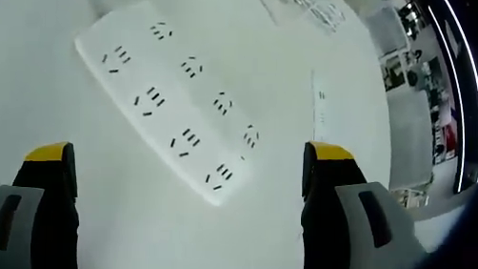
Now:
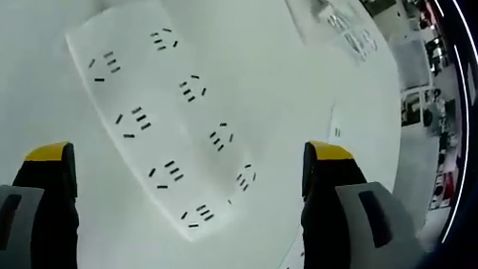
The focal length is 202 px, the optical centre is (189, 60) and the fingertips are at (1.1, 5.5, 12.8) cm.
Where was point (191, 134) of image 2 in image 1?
[198, 104]
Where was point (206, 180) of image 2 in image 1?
[218, 142]
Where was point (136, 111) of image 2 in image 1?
[150, 91]
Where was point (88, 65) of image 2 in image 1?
[100, 60]
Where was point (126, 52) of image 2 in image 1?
[132, 45]
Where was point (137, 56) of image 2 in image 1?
[142, 47]
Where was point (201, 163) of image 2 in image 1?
[211, 127]
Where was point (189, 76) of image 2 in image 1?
[187, 58]
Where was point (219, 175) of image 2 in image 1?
[227, 135]
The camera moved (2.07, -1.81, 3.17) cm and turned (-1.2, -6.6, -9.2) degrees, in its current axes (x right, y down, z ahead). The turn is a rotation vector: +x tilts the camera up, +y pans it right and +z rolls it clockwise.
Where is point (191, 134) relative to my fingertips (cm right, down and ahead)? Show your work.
Match in image 1: (198, 104)
Lens distortion: too large to triangulate
Depth: about 14.4 cm
Right of the camera: about 0.1 cm
Down from the camera: about 5.6 cm
Offset = (right, down, depth) - fingertips = (0.1, 5.6, 14.4) - (1.1, 5.5, 12.8) = (-1.0, 0.1, 1.6) cm
Between the fingers? no
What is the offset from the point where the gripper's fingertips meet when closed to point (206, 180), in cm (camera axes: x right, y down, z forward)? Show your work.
Match in image 1: (218, 142)
Lens distortion: too large to triangulate
Depth: about 13.4 cm
Right of the camera: about 1.3 cm
Down from the camera: about 9.2 cm
Offset = (right, down, depth) - fingertips = (1.3, 9.2, 13.4) - (1.1, 5.5, 12.8) = (0.2, 3.7, 0.6) cm
Between the fingers? no
